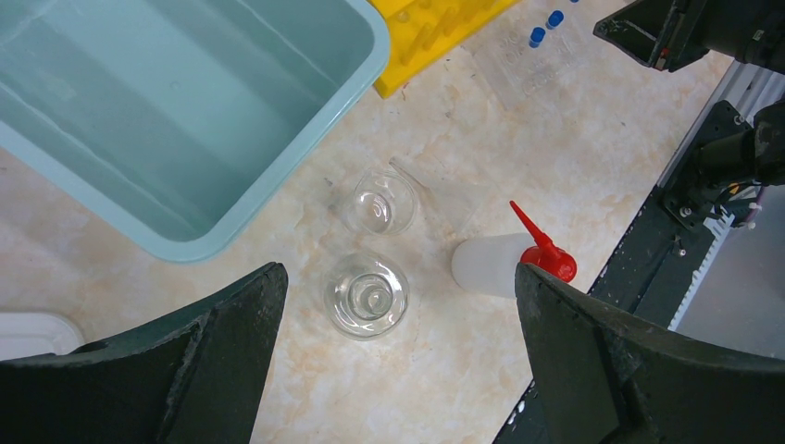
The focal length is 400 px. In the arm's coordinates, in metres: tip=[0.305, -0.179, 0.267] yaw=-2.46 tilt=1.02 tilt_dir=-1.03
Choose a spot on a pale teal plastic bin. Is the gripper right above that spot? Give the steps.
Pale teal plastic bin: pixel (172, 99)
Where the gripper would land: (343, 276)
Offset right in the picture ≈ -0.161 m
Offset up in the picture ≈ 0.162 m
Picture right, in the arm's axes = (cos(yaw), sin(yaw)) = (cos(-2.46), sin(-2.46)) = (-0.777, -0.630)
Picture up, in the arm's axes = (-sin(yaw), cos(yaw)) = (0.630, -0.777)
Move = offset right × picture right + offset up × picture up = -0.161 × (-0.777, -0.630) + 0.162 × (0.630, -0.777) = (0.227, -0.024) m
New position = tip + move = (0.305, -0.179) + (0.227, -0.024) = (0.532, -0.203) m
Length of the move = √(0.227² + (-0.024)²) = 0.228 m
Lined up (within 0.02 m)? 0.228 ≥ 0.02, so no
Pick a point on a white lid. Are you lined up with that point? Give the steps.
White lid: pixel (36, 333)
Where the gripper would land: (343, 276)
Offset right in the picture ≈ -0.246 m
Offset up in the picture ≈ -0.045 m
Picture right, in the arm's axes = (cos(yaw), sin(yaw)) = (cos(-2.46), sin(-2.46)) = (-0.777, -0.630)
Picture up, in the arm's axes = (-sin(yaw), cos(yaw)) = (0.630, -0.777)
Move = offset right × picture right + offset up × picture up = -0.246 × (-0.777, -0.630) + (-0.045) × (0.630, -0.777) = (0.163, 0.190) m
New position = tip + move = (0.305, -0.179) + (0.163, 0.190) = (0.468, 0.011) m
Length of the move = √(0.163² + 0.190²) = 0.250 m
Lined up (within 0.02 m)? 0.250 ≥ 0.02, so no
